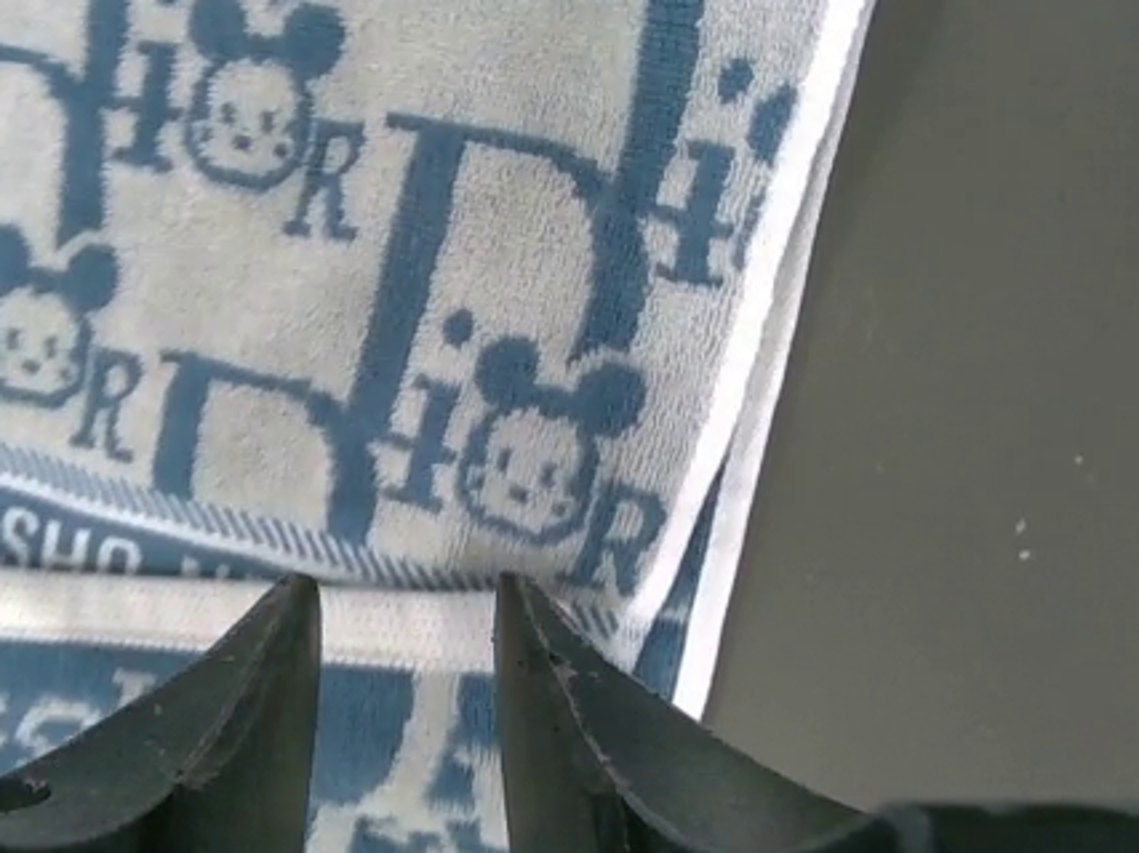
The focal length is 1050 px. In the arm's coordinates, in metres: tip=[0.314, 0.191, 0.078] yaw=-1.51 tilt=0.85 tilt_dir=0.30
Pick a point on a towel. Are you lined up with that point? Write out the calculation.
Towel: at (180, 201)
Going straight down, the gripper lands at: (485, 545)
Error right in the image ≈ -0.064 m
Error up in the image ≈ 0.069 m
Image right, in the arm's axes = (cos(yaw), sin(yaw)) = (cos(-1.51), sin(-1.51)) = (0.061, -0.998)
Image up, in the arm's axes = (-sin(yaw), cos(yaw)) = (0.998, 0.061)
Move = error right * image right + error up * image up = -0.064 * (0.061, -0.998) + 0.069 * (0.998, 0.061) = (0.065, 0.068) m
Goal = tip + move = (0.314, 0.191) + (0.065, 0.068) = (0.379, 0.259) m
Distance to move = sqrt(0.065^2 + 0.068^2) = 0.094 m
Lined up (within 0.02 m)? 0.094 >= 0.02, so no
